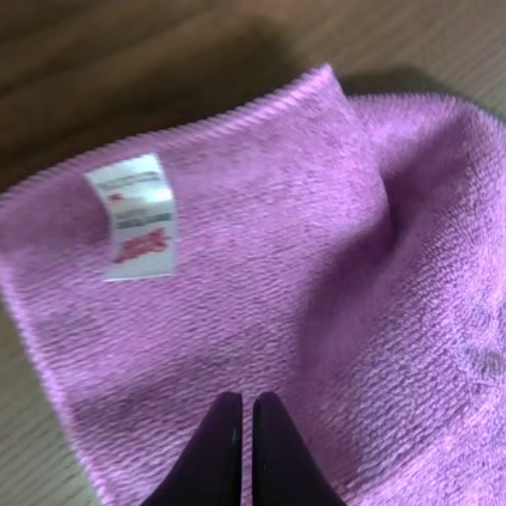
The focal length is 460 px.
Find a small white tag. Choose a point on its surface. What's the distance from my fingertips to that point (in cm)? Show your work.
Where the fingertips would meet: at (240, 415), depth ≈ 9.5 cm
Small white tag: at (131, 184), depth ≈ 12.2 cm
Forward = object depth - fingertip depth = 12.2 - 9.5 = 2.7 cm
Right of the fingertips ≈ -2.9 cm
Down from the fingertips ≈ -5.2 cm
Total distance = √(forward² + right² + down²) = √(2.7² + (-2.9)² + (-5.2)²) = 6.5 cm
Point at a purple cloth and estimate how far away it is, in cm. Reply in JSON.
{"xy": [430, 283], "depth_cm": 13.3}
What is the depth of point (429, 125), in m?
0.145
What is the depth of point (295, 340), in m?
0.154
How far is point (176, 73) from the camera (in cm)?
14.2
